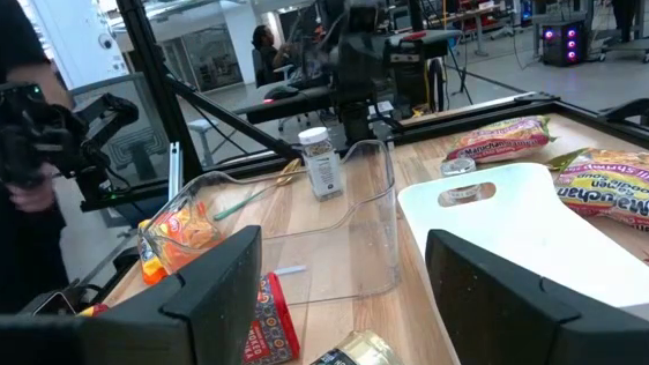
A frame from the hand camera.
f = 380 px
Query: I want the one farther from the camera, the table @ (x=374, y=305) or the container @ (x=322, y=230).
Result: the container
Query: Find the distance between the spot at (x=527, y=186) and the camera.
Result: 36 centimetres
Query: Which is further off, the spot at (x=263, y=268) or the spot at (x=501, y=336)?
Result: the spot at (x=263, y=268)
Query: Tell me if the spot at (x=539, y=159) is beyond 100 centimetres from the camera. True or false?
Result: false
